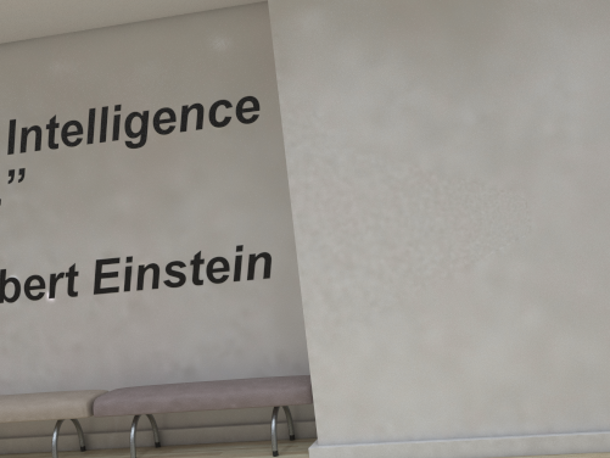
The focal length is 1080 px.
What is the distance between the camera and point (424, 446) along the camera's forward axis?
24.9 feet

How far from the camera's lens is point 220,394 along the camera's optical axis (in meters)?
8.32

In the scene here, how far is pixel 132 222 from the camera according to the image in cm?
902

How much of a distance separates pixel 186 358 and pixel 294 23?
9.79 feet

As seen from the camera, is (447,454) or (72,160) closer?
(447,454)

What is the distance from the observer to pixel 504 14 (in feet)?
24.0

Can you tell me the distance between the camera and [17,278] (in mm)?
9323

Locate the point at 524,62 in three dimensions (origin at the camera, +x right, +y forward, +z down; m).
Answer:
(1.48, 7.30, -1.12)

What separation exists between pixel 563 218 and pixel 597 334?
32.2 inches

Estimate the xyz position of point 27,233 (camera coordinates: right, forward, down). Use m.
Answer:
(-2.38, 9.27, 0.04)

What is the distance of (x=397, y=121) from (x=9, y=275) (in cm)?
385

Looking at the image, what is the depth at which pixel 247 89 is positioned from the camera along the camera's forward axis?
28.5 feet

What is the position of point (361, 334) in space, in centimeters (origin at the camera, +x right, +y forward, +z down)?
(40, 771, 75)

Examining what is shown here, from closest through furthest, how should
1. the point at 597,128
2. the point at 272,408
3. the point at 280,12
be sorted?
the point at 597,128
the point at 280,12
the point at 272,408

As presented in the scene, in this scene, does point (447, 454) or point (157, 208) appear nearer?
point (447, 454)

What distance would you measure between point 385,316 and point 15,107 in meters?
3.79

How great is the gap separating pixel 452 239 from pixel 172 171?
8.51 feet

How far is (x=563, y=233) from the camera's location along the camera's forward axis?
7.31 metres

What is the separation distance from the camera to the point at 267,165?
8.69 meters

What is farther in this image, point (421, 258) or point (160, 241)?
point (160, 241)

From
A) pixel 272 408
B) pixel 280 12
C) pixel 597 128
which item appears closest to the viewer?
pixel 597 128

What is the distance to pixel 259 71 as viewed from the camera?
8.66m

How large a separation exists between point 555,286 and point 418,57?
6.02 ft
